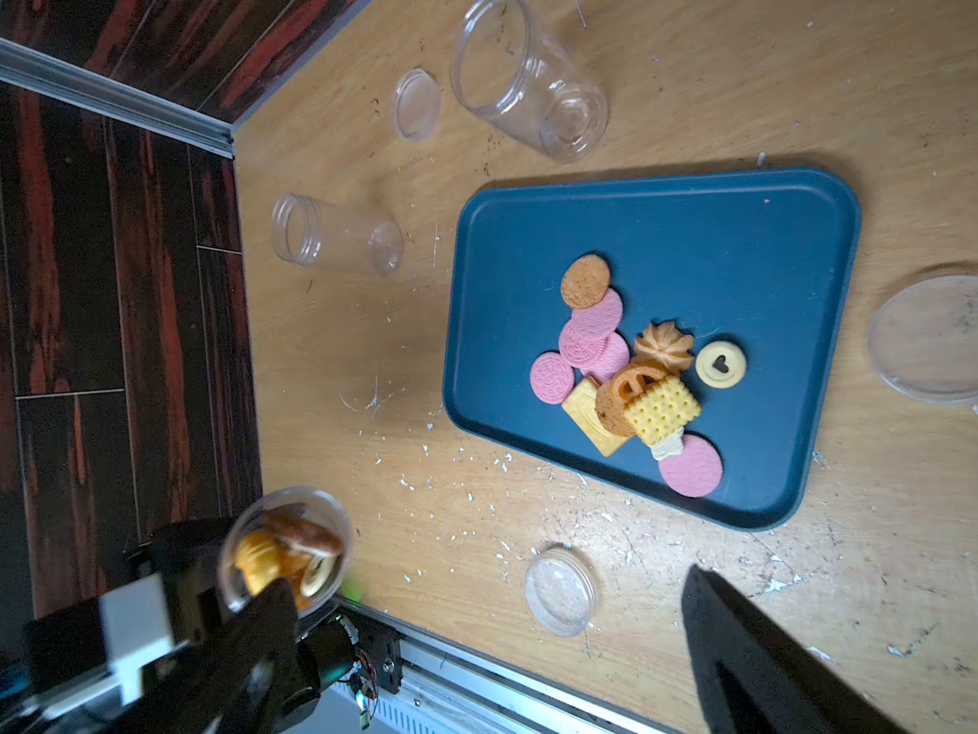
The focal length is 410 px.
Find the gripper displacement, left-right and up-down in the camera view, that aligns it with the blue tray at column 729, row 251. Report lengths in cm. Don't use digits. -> sixteen centimetres to the right and three centimetres up
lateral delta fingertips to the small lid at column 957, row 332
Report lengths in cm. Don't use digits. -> twenty-five centimetres to the right
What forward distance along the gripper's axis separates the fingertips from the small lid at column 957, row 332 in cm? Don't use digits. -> fourteen centimetres
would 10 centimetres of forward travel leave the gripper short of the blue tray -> yes
